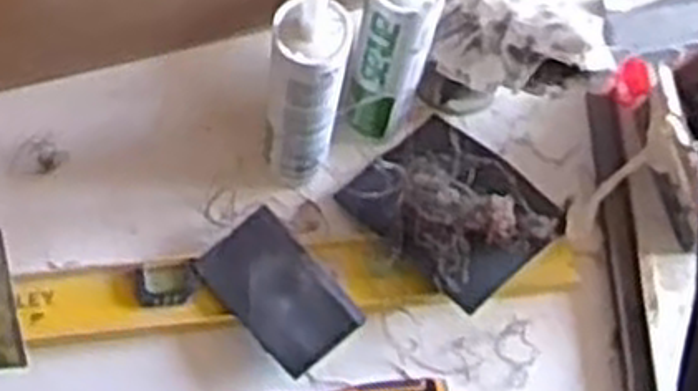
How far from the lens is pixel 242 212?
35.78 inches

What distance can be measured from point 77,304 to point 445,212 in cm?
27.1

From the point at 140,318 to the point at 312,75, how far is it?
0.241 meters

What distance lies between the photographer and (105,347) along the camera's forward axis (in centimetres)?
87.8

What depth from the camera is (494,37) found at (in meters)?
0.884

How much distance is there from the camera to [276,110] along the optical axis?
837 mm

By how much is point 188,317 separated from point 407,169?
18.9 centimetres

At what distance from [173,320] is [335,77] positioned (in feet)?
0.748

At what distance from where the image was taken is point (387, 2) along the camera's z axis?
77.0cm

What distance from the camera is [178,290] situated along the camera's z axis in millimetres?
888

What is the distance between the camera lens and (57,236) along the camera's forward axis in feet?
2.978

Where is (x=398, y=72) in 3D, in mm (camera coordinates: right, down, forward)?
(33, -84, 841)

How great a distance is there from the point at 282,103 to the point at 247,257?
130 millimetres

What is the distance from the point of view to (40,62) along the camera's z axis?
0.931 m

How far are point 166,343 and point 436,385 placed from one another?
0.633 feet

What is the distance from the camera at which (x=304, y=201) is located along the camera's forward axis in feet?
3.080

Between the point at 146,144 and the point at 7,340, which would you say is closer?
the point at 7,340

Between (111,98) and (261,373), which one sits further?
(111,98)

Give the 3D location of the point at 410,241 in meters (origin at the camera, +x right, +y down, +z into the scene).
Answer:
(0.043, 0.032, 0.890)

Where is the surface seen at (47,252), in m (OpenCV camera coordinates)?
(-0.225, 0.044, 0.901)
